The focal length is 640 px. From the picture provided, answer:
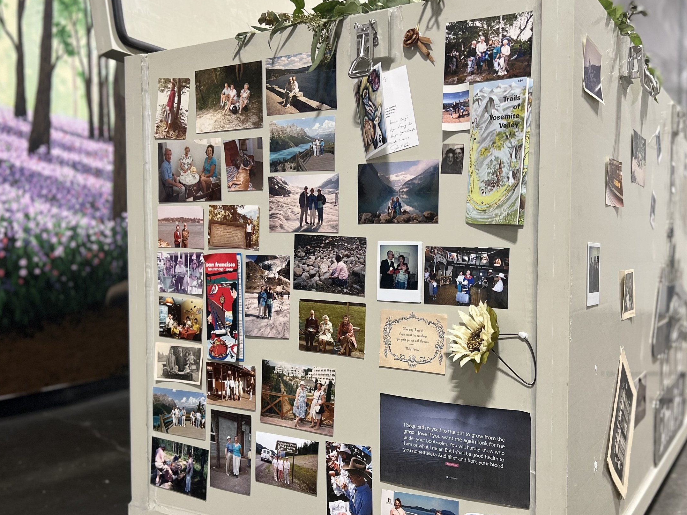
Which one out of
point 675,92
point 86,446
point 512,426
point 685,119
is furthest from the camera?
point 675,92

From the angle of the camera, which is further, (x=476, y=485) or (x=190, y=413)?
(x=190, y=413)

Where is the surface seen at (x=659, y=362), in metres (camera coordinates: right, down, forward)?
(1.10, 0.36, 2.20)

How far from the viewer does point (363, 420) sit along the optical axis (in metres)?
1.47

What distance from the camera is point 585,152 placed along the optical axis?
53.3 inches

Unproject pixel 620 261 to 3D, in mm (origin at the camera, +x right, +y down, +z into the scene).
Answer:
(718, 10, 1648)

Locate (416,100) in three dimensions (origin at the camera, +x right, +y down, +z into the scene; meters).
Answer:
(0.16, -0.34, 1.40)

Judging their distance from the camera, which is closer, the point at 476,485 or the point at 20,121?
the point at 476,485

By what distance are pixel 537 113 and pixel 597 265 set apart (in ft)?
1.29

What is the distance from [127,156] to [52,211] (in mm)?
2532

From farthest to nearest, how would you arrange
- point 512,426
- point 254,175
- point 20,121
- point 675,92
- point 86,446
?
1. point 675,92
2. point 20,121
3. point 86,446
4. point 254,175
5. point 512,426

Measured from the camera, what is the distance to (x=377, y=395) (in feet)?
4.78

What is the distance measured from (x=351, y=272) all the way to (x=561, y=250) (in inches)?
18.6

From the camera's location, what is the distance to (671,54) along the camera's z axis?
18.8 feet

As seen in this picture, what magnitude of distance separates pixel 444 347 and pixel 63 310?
3.28m

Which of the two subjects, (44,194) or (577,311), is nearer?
(577,311)

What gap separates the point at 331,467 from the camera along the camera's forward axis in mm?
1513

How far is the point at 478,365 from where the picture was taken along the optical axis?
1.29m

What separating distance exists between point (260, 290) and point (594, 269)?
2.61 ft

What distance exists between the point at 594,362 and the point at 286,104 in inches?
37.2

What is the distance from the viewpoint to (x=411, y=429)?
142 cm

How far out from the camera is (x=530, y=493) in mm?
1298

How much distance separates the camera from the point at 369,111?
1.45 metres
